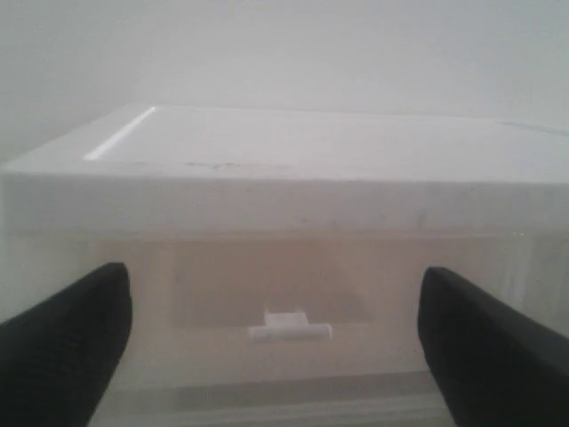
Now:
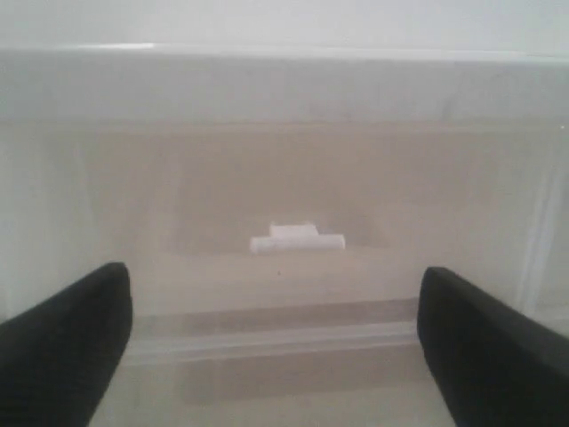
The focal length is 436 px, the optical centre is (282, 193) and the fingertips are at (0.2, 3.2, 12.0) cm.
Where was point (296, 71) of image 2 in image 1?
[291, 191]
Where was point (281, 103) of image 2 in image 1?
[277, 217]
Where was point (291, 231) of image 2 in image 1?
[283, 320]
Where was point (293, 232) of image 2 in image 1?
[286, 321]
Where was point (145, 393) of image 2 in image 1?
out of view
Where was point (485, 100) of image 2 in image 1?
[454, 212]
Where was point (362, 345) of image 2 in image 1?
[352, 419]
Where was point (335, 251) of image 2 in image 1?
[323, 337]
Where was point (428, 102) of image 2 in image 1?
[404, 215]
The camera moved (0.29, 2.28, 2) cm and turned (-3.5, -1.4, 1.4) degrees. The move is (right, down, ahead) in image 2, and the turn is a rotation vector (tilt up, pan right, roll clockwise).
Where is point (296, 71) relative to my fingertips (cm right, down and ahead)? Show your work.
In image 1: (291, 191)
Lens distortion: small
Corrected for the turn = (291, 191) rotated by (3.5, 1.4, -1.4) degrees = (301, 164)
Parallax in y = 164 - 71 = 93 px
Pixels from centre = 164 - 193 = -29 px
Depth = (focal length · move down - pixels from centre · move ahead) / parallax = (436 · 2.28 - (-29) · 2) / 93 = (994.08 - (-58)) / 93 = 1052.08 / 93 = 11.3 cm
Right of the camera = (x - centre x) · depth / focal length = (296 - 282) · 11.3 / 436 = 0.4 cm
Down from the camera = (y - centre y) · depth / focal length = (71 - 193) · 11.3 / 436 = -3.2 cm
Offset = (right, down, depth) - fingertips = (0.4, -3.2, 11.3) - (0.2, 3.2, 12.0) = (0.2, -6.4, -0.7) cm
Between the fingers? no
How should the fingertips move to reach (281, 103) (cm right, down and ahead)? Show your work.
In image 1: (277, 217)
Lens distortion: small
Corrected for the turn = (277, 217) rotated by (3.5, 1.4, -1.4) degrees = (288, 190)
Parallax in y = 190 - 103 = 87 px
Pixels from centre = 190 - 193 = -3 px
Depth = (focal length · move down - pixels from centre · move ahead) / parallax = (436 · 2.28 - (-3) · 2) / 87 = (994.08 - (-6)) / 87 = 1000.08 / 87 = 11.5 cm
Right of the camera = (x - centre x) · depth / focal length = (281 - 282) · 11.5 / 436 = 0.0 cm
Down from the camera = (y - centre y) · depth / focal length = (103 - 193) · 11.5 / 436 = -2.4 cm
Offset = (right, down, depth) - fingertips = (0.0, -2.4, 11.5) - (0.2, 3.2, 12.0) = (-0.2, -5.6, -0.5) cm
Between the fingers? no
